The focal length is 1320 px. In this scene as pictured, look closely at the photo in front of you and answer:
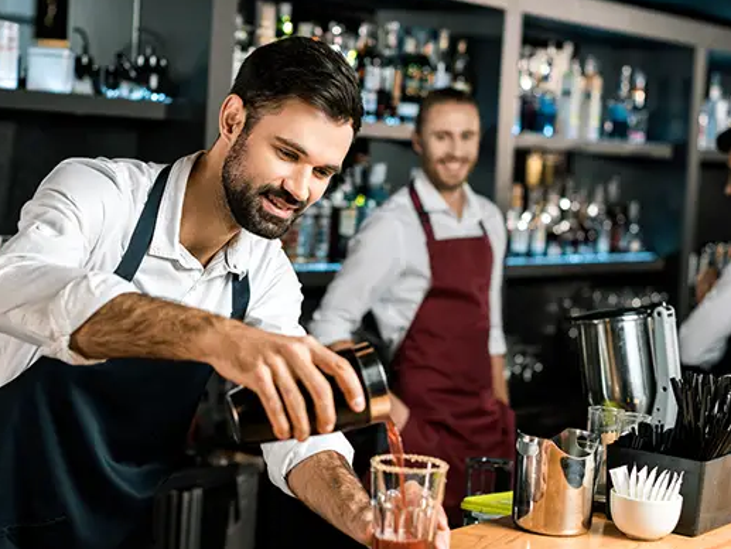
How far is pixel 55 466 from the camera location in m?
2.05

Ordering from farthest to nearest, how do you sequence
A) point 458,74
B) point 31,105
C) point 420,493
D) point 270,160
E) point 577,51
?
point 577,51
point 458,74
point 31,105
point 270,160
point 420,493

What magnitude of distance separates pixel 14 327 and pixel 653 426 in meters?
0.98

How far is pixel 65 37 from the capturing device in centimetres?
357

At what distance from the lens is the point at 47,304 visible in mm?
1585

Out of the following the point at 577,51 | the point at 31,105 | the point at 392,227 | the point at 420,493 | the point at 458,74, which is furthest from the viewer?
the point at 577,51

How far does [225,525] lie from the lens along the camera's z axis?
344 centimetres

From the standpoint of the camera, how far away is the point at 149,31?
11.5 feet

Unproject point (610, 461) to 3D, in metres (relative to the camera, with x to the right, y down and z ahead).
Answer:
(0.38, 0.29, 2.06)

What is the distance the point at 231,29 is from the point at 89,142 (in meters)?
0.52

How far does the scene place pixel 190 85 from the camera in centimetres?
340

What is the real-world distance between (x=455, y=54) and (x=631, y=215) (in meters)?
1.43

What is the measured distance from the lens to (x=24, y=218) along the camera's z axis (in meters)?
1.88

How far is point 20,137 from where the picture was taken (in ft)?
11.4

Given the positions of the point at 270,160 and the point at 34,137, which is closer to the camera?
the point at 270,160

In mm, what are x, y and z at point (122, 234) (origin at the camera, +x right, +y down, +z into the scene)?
(-387, -64, 2099)

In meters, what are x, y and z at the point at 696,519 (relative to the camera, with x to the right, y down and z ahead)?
(0.50, 0.37, 2.00)

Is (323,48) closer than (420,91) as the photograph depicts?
Yes

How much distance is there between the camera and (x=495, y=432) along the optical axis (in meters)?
3.98

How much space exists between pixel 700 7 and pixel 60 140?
2.83m

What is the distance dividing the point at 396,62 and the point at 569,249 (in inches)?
48.8

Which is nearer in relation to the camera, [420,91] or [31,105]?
[31,105]

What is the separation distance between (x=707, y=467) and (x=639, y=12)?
324cm
